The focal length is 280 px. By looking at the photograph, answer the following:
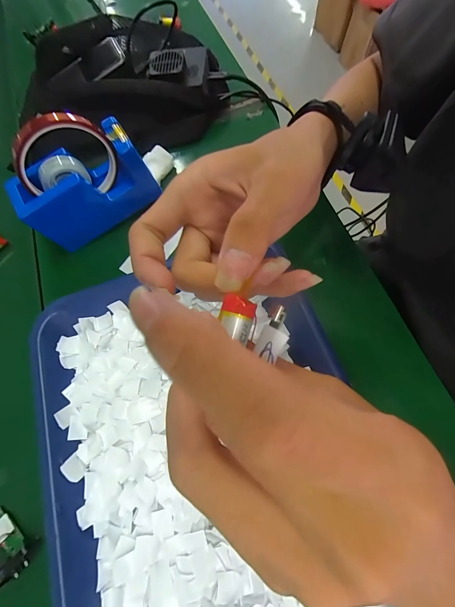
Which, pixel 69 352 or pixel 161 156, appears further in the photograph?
pixel 161 156

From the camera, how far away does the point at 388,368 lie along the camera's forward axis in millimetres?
284

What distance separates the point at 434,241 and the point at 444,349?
0.109m

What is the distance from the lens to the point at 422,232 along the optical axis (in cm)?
24.4

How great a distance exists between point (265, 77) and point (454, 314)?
1.896 m

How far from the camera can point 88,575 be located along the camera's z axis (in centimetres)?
20.3

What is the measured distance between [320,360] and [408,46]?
267mm

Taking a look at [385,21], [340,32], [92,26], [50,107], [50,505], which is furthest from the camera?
[340,32]

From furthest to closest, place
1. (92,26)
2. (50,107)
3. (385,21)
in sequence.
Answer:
1. (92,26)
2. (50,107)
3. (385,21)

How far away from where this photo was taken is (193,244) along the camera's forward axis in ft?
0.500

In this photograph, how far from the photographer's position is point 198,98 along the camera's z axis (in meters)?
0.348

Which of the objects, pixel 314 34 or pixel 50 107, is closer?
pixel 50 107

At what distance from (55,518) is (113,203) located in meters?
0.284

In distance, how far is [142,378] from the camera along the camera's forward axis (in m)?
0.254

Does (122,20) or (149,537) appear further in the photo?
(122,20)

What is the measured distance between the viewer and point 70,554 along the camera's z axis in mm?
200

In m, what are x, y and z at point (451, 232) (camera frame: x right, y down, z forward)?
(0.177, -0.056, 0.220)

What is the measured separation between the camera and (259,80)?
1567 millimetres

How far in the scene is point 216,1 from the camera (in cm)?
193.6

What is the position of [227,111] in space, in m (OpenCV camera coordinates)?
(-0.001, -0.269, 0.382)

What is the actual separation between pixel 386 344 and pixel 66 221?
0.358m

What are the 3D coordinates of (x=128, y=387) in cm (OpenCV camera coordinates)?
(-9.0, 7.6, 25.0)

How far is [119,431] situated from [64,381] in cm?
7.1
